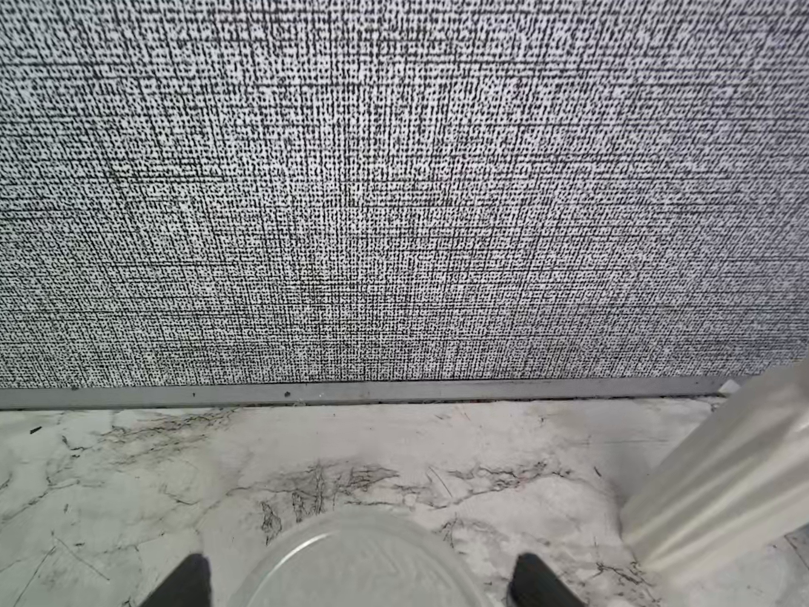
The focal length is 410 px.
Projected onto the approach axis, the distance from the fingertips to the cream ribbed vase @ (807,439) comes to 8.2 cm.
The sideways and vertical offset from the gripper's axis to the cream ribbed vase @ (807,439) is 20.3 cm right and 3.1 cm down.
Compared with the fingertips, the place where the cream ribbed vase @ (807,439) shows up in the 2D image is higher.
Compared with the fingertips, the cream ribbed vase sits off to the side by 20.3 cm right.
